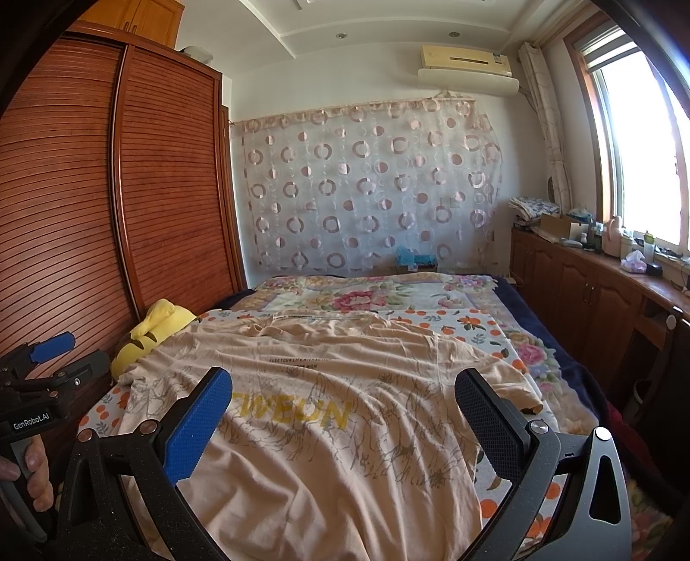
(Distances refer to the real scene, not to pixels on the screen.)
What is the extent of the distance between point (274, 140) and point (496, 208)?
6.254 feet

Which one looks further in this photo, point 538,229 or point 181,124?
point 538,229

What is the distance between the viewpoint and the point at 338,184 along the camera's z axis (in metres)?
2.053

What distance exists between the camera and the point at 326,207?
2138mm

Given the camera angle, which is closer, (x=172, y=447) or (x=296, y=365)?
(x=172, y=447)

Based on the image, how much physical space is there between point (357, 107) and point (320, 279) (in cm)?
143.6

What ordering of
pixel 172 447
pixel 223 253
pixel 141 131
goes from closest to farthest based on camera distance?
pixel 172 447 < pixel 141 131 < pixel 223 253

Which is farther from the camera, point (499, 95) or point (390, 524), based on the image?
point (499, 95)

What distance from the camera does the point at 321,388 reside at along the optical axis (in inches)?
13.26

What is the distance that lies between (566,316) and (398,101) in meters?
1.928

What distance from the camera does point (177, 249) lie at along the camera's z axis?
1.033 meters

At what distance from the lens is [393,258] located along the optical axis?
7.167 ft

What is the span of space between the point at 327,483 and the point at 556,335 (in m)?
1.646

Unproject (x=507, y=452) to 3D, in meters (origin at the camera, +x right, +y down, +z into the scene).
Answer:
(0.053, 0.051, 0.066)

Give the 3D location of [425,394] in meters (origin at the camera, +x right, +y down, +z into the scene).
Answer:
(0.097, 0.119, 0.305)

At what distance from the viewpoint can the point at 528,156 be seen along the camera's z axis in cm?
161.0

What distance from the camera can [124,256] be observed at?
2.430ft

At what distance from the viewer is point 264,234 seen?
2.311 m

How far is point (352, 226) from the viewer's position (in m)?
2.157

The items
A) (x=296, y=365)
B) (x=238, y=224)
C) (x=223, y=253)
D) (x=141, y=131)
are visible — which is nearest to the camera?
(x=296, y=365)

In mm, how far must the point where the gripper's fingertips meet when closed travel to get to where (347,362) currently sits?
255

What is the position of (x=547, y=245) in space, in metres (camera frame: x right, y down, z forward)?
(1.293, -0.324, 1.358)

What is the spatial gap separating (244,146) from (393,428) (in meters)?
2.498

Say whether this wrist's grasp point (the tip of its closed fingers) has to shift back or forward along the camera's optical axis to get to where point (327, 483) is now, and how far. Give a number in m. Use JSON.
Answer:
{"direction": "forward", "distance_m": 0.078}

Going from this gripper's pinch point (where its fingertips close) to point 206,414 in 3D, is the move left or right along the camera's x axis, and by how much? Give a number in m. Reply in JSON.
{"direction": "left", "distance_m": 0.056}

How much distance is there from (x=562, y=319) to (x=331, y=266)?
1803 mm

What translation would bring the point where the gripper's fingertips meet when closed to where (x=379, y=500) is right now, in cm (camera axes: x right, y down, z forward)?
(3.0, 14.5, 6.1)
